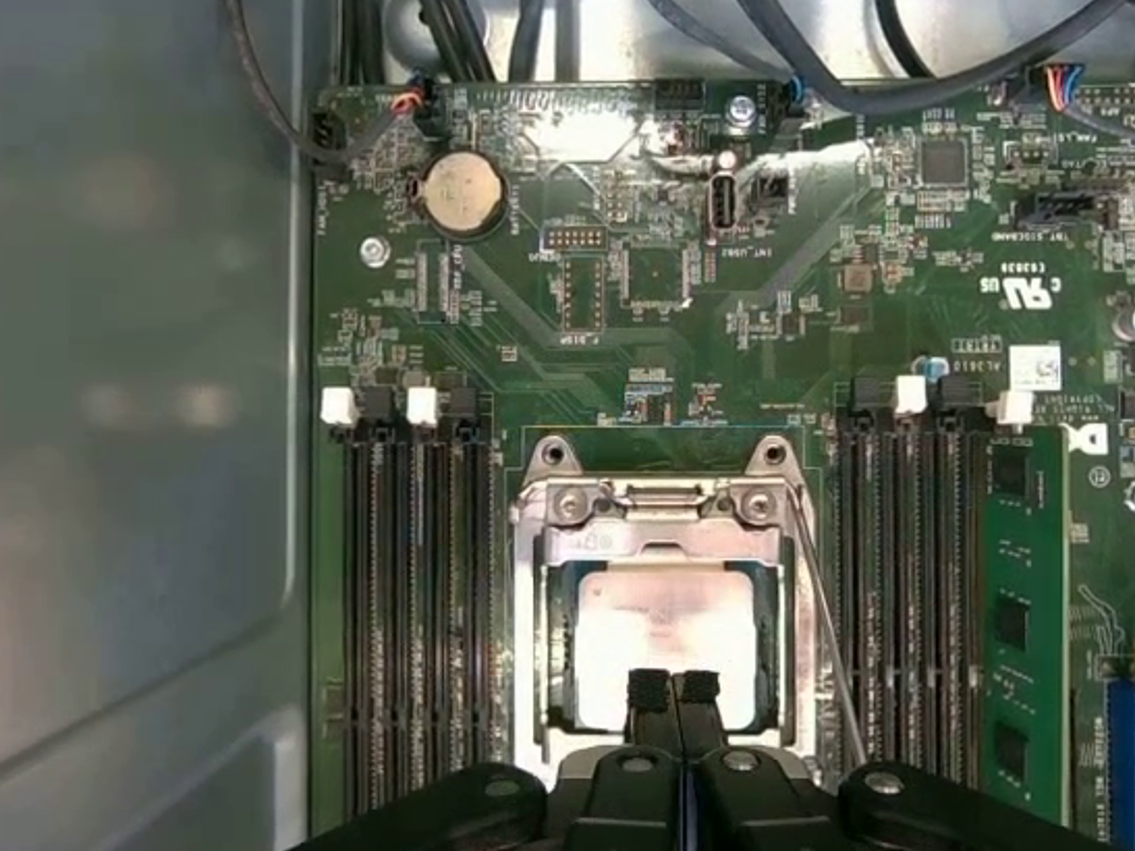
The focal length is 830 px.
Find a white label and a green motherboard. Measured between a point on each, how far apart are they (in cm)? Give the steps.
White label: at (1036, 366), depth ≈ 20.7 cm
Green motherboard: at (972, 337), depth ≈ 20.8 cm
Offset in the image plane ≈ 1.8 cm
Depth offset = 20.8 - 20.7 = 0.1 cm
Total distance = √(offset in the image plane² + depth offset²) = √(1.8² + 0.1²) = 1.8 cm
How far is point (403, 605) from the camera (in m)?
0.206
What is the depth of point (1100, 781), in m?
0.203
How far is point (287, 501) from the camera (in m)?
0.203
